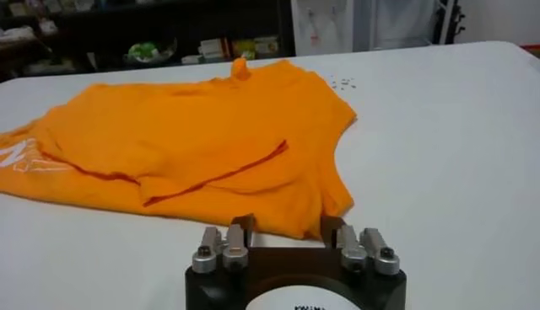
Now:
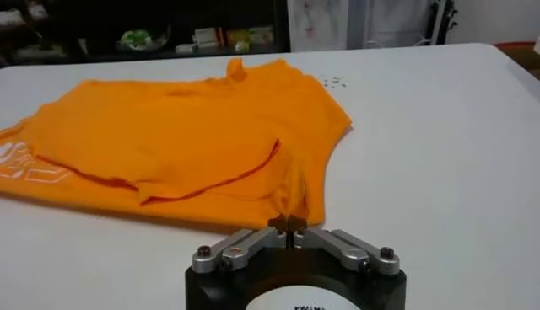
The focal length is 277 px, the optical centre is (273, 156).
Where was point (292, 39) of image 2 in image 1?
[297, 46]
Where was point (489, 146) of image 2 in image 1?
[519, 145]
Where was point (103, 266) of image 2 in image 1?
[94, 282]
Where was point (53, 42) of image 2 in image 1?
[63, 56]
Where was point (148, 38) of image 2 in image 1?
[154, 50]
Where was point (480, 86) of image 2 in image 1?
[501, 83]
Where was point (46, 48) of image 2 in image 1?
[56, 63]
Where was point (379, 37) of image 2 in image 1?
[385, 44]
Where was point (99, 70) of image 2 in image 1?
[104, 79]
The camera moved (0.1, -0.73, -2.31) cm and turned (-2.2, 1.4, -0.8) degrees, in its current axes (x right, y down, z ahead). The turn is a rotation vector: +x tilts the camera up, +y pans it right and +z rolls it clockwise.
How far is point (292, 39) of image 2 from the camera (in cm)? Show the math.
In image 1: (297, 46)
Lens distortion: small
Corrected for the turn = (297, 46) rotated by (2.2, -1.4, 0.8) degrees = (292, 34)
Shift in y = 34 - 39 = -5 px, too small to triangulate
Depth ≈ 149.4 cm
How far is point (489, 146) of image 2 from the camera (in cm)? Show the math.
In image 1: (519, 145)
Lens distortion: small
Corrected for the turn = (519, 145) rotated by (2.2, -1.4, 0.8) degrees = (508, 138)
Shift in x = 508 - 489 = 19 px
Pixels from centre = 508 - 273 = 235 px
Depth = (focal length × move right - pixels from centre × move ahead) / shift = (277 × 0.1 - 235 × (-2.31)) / 19 = (27.7 - (-542.85)) / 19 = 570.55 / 19 = 30.0 cm
